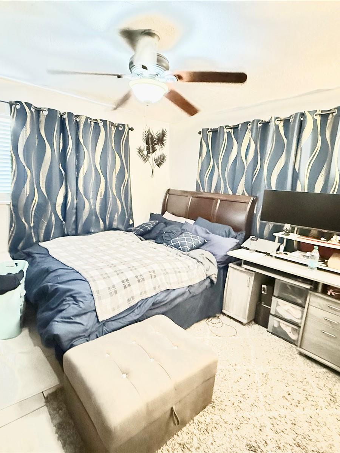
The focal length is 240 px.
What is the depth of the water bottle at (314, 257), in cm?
231.4
